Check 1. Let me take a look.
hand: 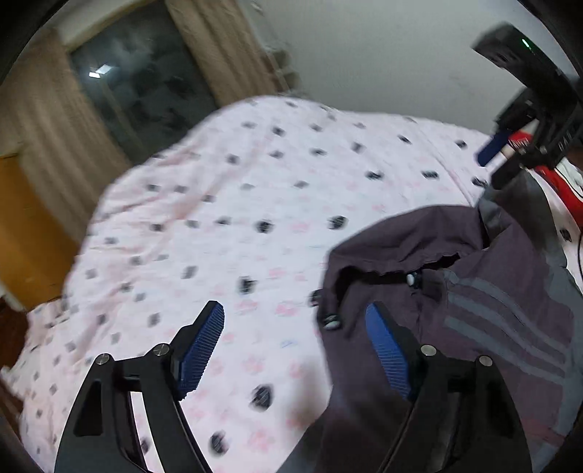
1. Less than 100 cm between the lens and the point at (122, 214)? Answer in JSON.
{"value": true}
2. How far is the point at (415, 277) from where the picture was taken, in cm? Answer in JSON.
{"value_cm": 20.7}
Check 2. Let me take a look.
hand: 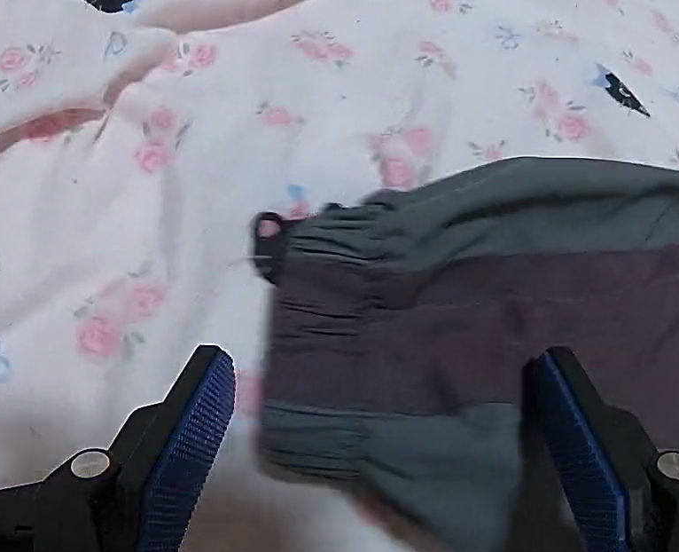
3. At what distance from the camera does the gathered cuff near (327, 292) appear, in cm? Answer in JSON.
{"value_cm": 13.9}
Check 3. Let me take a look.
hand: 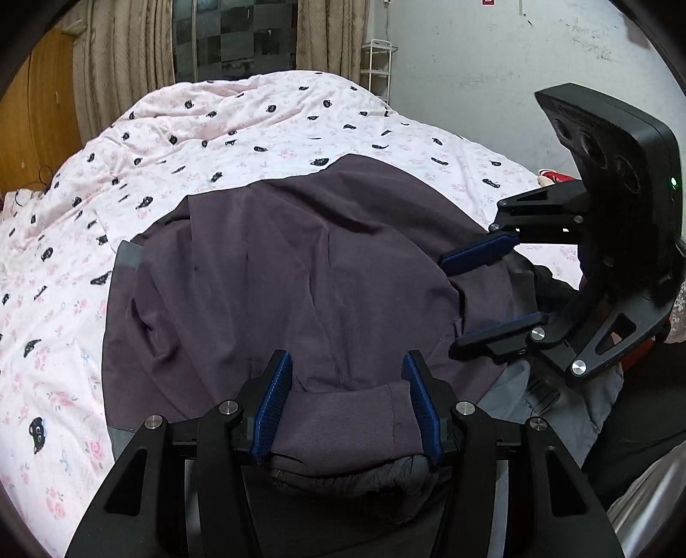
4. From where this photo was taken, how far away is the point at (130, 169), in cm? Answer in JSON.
{"value_cm": 47.7}
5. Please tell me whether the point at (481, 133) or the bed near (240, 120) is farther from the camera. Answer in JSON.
{"value": "point at (481, 133)"}
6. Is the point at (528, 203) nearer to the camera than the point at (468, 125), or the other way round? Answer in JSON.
{"value": "point at (528, 203)"}
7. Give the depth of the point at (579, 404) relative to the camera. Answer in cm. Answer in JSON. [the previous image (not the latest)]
{"value_cm": 9.0}
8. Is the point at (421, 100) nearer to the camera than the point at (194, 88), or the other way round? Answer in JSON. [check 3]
{"value": "point at (194, 88)"}
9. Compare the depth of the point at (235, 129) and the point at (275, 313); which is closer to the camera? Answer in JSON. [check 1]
{"value": "point at (275, 313)"}
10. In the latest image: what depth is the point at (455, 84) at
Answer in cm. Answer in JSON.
{"value_cm": 111.0}
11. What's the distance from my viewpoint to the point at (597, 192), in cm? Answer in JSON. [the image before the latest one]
{"value_cm": 15.6}
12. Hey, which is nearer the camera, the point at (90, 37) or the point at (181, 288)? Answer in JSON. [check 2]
{"value": "point at (181, 288)"}
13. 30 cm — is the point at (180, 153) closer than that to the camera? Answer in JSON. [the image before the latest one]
{"value": true}
